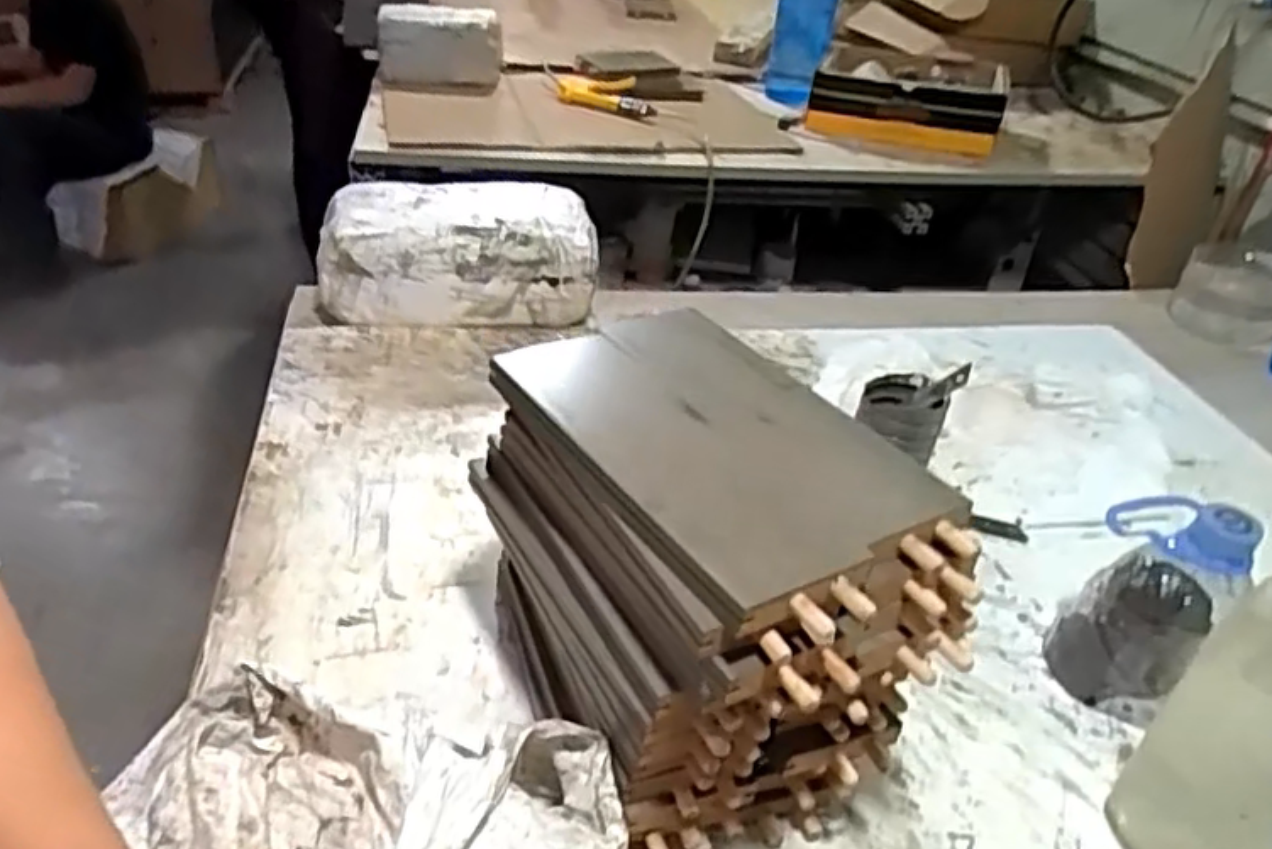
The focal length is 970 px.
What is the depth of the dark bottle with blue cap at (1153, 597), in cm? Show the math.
Edge pixels: (1223, 502), (1115, 716)
Real span ≈ 13.4 cm
Apparent span = √((1223 − 1115)² + (716 − 502)²) = 240 px
Distance = focal length × real span ÷ apparent span = 970 × 13.4 ÷ 240 = 54.2 cm
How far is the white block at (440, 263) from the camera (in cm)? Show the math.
Edge pixels: (316, 253), (599, 257)
Real span ≈ 26.3 cm
Apparent span = √((599 − 316)² + (257 − 253)²) = 283 px
Distance = focal length × real span ÷ apparent span = 970 × 26.3 ÷ 283 = 90.1 cm
